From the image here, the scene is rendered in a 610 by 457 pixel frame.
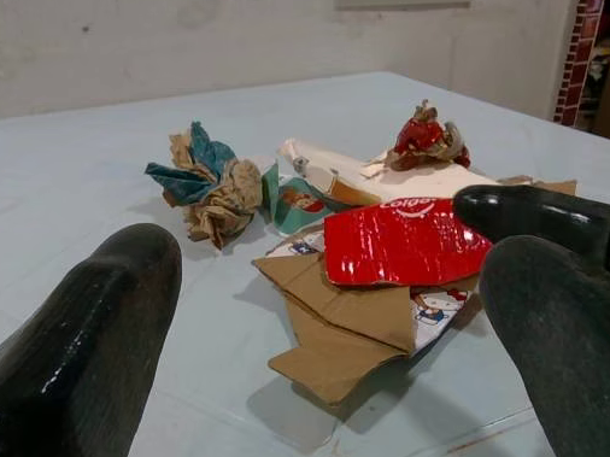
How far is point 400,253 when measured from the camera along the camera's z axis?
27.9cm

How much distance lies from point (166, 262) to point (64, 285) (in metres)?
0.024

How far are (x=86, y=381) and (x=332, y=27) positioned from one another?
89.7 centimetres

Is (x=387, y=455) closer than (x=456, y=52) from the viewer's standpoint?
Yes

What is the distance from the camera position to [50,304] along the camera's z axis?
0.068 meters

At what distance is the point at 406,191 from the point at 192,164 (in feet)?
0.563

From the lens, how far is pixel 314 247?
0.312 m

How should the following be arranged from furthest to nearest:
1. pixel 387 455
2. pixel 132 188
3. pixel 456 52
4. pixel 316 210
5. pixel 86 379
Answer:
1. pixel 456 52
2. pixel 132 188
3. pixel 316 210
4. pixel 387 455
5. pixel 86 379

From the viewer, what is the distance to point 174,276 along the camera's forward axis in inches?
3.91

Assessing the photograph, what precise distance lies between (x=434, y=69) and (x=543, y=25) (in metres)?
0.272

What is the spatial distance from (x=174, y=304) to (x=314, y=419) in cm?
13.2

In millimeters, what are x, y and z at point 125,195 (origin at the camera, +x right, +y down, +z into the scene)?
(-159, -29, 424)

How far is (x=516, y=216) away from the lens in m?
0.195

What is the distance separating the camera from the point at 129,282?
7.4 cm

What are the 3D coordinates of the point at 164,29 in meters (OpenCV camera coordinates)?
(-0.242, -0.343, 0.816)

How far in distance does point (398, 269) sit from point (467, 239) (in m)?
0.045

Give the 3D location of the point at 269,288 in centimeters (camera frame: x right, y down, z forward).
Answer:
(-2.2, 3.7, 29.4)

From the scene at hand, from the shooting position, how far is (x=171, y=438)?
20.3cm

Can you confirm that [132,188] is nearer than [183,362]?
No

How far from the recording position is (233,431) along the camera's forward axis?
20.5cm

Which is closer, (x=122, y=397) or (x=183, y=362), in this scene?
(x=122, y=397)

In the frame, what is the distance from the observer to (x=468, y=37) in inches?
37.28

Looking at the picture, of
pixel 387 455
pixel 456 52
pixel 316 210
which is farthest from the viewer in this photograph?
pixel 456 52
